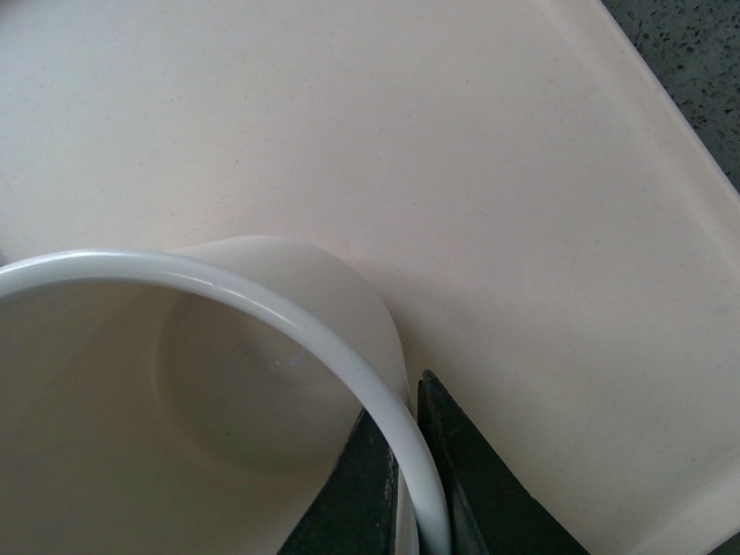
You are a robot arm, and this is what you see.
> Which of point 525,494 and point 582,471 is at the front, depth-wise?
Point 525,494 sits closer.
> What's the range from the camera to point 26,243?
153 mm or so.
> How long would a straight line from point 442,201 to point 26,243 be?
Somewhere around 141 mm.
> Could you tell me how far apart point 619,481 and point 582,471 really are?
Roughly 14 mm in a straight line.
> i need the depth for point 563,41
154 mm from the camera.
